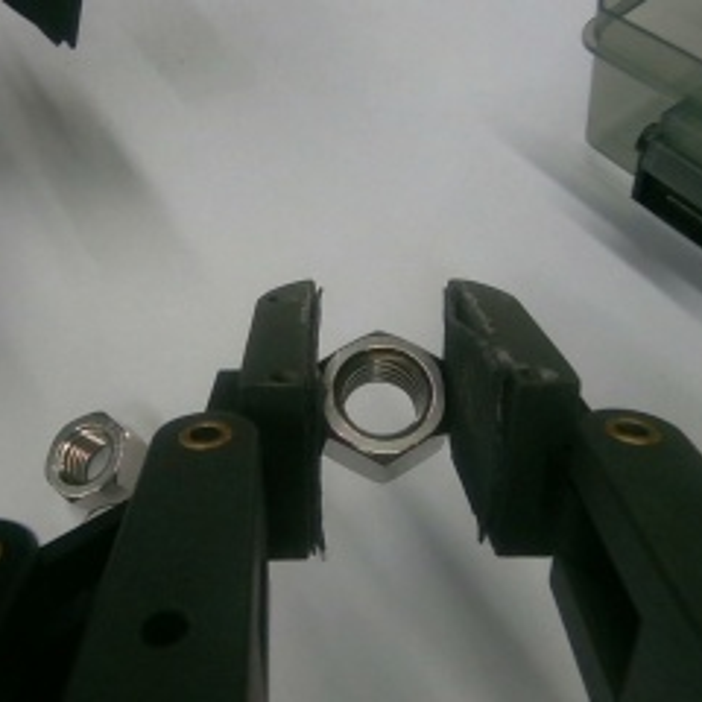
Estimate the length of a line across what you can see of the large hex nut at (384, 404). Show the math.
Actual span ~ 2.2 cm
Edges: (384, 334), (384, 481)
Span in pixels = 481 - 334 = 147 px
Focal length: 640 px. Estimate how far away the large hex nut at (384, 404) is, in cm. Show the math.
Depth = focal length * actual span / span in pixels = 640 * 2.2 / 147 = 9.6 cm
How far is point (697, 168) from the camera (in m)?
0.127
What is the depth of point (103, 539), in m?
0.070
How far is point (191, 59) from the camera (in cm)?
23.2
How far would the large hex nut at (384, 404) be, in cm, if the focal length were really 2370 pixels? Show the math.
Depth = focal length * actual span / span in pixels = 2370 * 2.2 / 147 = 35.5 cm
